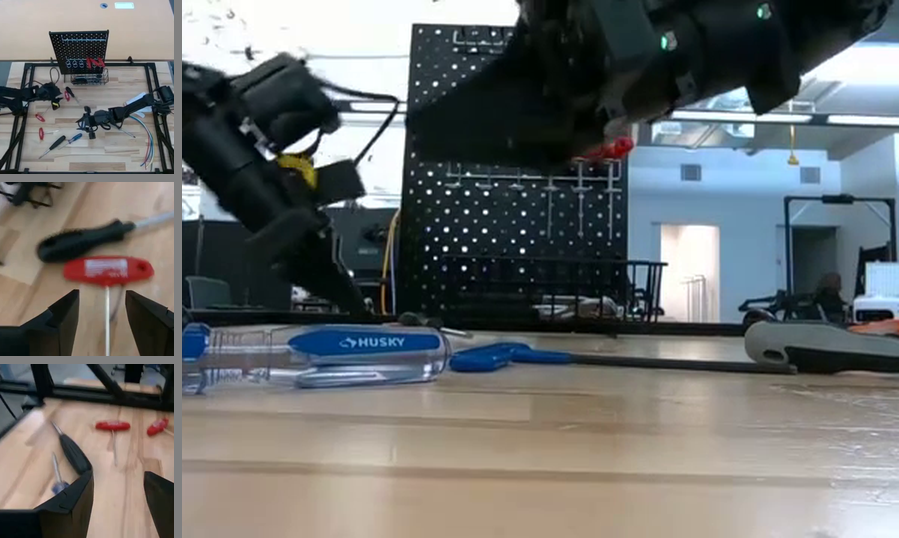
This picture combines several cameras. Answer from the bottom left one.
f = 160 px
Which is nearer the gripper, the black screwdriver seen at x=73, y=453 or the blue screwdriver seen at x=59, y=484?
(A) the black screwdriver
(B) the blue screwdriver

(B) the blue screwdriver

